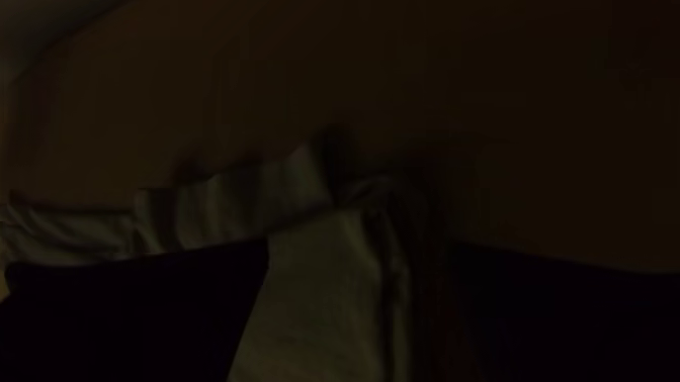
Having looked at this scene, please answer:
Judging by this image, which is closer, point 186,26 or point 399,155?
point 399,155

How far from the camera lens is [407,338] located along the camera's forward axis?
215mm

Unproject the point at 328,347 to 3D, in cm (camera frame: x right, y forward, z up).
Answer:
(-0.9, 23.0, -11.1)

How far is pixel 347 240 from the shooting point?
8.79 inches

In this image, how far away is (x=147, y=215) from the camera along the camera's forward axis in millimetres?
253

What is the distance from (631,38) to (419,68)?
17.9 cm

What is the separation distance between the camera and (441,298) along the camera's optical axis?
0.712ft

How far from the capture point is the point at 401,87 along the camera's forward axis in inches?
8.83

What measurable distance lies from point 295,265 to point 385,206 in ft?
0.244

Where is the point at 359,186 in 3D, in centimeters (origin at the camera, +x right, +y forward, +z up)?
(1.3, 22.9, 0.3)

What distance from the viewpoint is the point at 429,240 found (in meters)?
0.220

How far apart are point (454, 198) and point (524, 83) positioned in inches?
3.66

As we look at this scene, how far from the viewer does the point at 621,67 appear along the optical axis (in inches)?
7.13

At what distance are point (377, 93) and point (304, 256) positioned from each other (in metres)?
0.122

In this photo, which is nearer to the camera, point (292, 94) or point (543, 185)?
point (543, 185)

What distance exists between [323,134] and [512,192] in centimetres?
13.3

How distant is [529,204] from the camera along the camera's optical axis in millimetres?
203

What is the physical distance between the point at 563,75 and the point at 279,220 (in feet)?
0.738

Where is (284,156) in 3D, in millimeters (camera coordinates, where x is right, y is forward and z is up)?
(-39, 244, 24)

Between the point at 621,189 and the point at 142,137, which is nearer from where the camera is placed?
the point at 621,189

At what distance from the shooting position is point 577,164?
194mm
